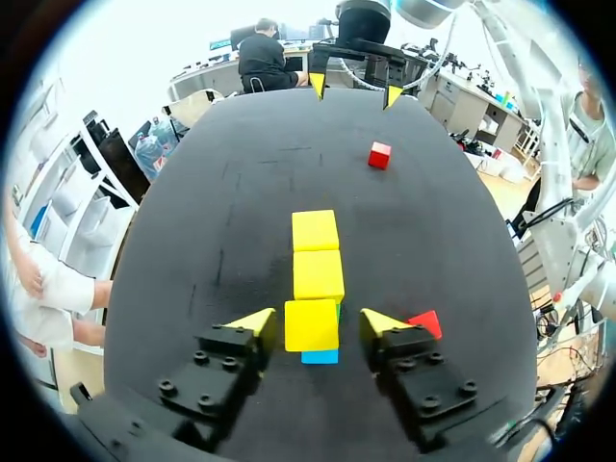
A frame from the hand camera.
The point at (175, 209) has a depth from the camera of 26.8 cm.
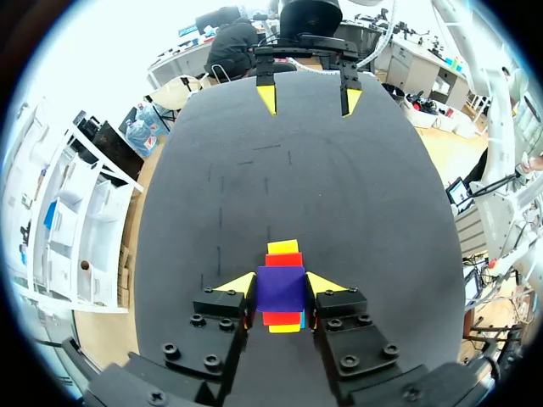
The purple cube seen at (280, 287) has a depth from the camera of 10.1 cm.
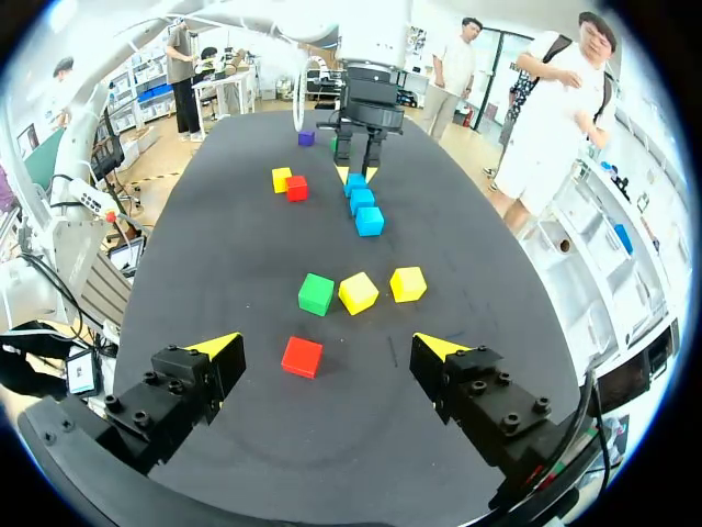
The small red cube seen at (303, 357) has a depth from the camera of 19.0 cm.
